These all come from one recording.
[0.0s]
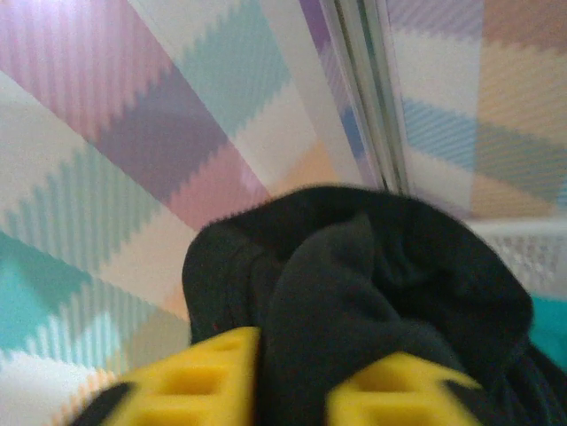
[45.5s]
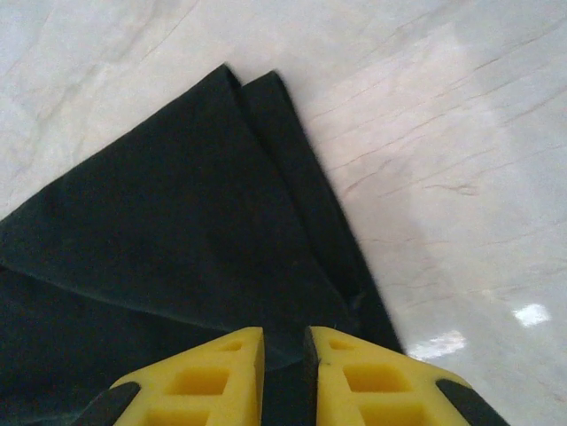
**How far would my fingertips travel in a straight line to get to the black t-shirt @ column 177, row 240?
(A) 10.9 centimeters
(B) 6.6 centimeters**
A

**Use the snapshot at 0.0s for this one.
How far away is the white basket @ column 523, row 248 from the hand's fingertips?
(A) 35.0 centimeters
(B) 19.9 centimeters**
A

